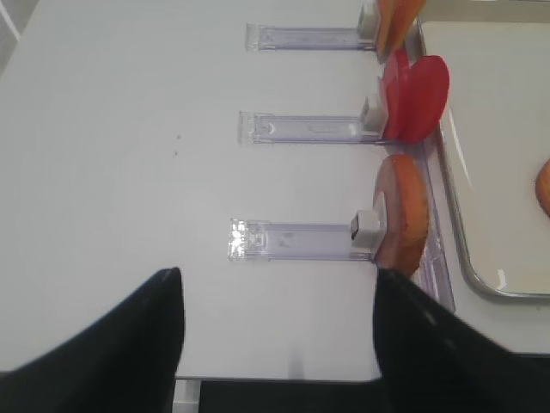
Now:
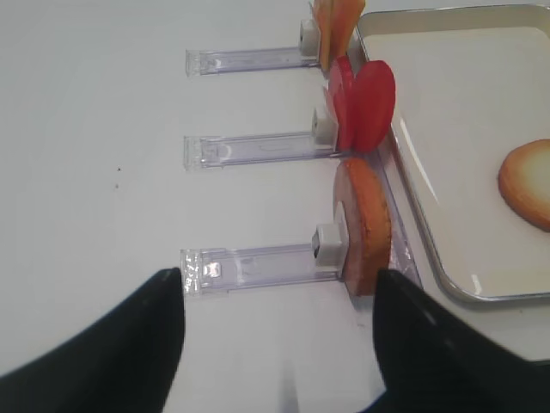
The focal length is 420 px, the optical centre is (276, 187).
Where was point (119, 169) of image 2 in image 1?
[178, 137]
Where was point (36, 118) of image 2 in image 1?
[106, 79]
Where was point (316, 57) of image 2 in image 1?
[373, 41]
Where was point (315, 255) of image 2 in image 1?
[353, 238]
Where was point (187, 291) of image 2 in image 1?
[232, 256]
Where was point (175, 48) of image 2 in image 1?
[236, 20]
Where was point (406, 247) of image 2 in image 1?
[438, 237]
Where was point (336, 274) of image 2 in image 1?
[369, 255]
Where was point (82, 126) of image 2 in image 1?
[147, 91]
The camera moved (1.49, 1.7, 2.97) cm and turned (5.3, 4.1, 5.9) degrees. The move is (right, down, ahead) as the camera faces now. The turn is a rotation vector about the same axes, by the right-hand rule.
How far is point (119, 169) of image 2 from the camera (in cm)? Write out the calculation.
Match in image 1: (178, 137)
Lens distortion: small
Without the rotation = (178, 137) rotated by (-5.3, -4.1, -5.9) degrees = (144, 187)
Disparity in x = 144 - 119 = 25 px
Pixels from centre = 144 - 276 = -132 px
Depth = (focal length × move right - pixels from centre × move ahead) / disparity = (420 × 1.49 - (-132) × 2.97) / 25 = (625.8 - (-392.04)) / 25 = 1017.84 / 25 = 40.7 cm
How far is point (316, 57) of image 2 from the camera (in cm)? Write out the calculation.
Match in image 1: (373, 41)
Lens distortion: small
Without the rotation = (373, 41) rotated by (-5.3, -4.1, -5.9) degrees = (327, 78)
Disparity in y = 78 - 57 = 21 px
Pixels from centre = 78 - 187 = -109 px
Depth = (focal length × move down - pixels from centre × move ahead) / disparity = (420 × 1.7 - (-109) × 2.97) / 21 = (714 - (-323.73)) / 21 = 1037.73 / 21 = 49.4 cm
